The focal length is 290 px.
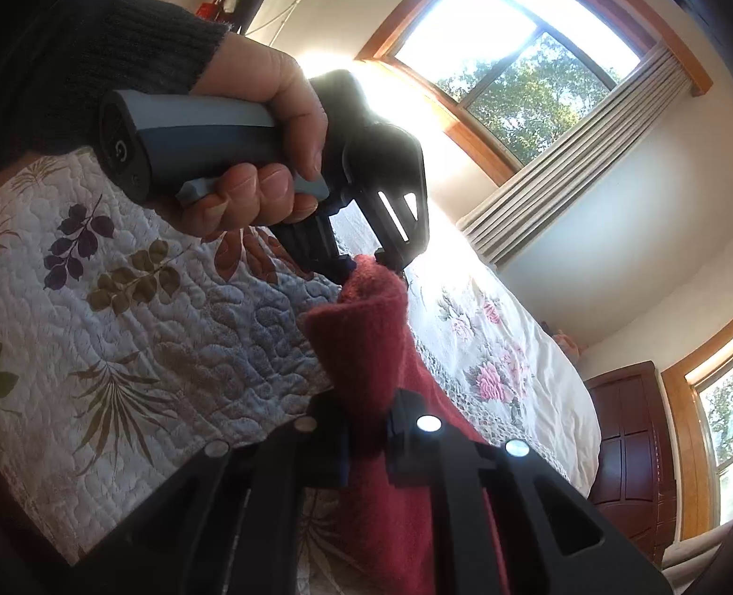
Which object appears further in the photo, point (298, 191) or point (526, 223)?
point (526, 223)

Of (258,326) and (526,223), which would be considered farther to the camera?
(526,223)

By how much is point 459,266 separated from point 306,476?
102.3cm

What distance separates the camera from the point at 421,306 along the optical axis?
751mm

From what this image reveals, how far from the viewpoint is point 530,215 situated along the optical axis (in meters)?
1.395

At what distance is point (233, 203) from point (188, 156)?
2.9 centimetres

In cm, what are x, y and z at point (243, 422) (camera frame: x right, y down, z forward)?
(-9.4, 9.6, 19.2)

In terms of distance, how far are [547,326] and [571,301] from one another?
9.88 inches

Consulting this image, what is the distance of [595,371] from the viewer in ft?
4.582

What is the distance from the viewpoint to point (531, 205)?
4.496 feet

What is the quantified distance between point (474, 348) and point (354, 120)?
0.768m

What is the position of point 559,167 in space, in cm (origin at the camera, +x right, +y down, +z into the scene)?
(103.9, -70.3, 118.7)

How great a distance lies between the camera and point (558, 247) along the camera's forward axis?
1.471 m

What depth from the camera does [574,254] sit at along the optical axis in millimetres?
1432

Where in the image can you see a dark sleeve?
[81,51]

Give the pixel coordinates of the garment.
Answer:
[363, 329]

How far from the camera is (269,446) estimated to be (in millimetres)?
70

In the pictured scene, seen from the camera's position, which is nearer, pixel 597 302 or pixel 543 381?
pixel 543 381

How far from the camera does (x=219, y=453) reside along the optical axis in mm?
64
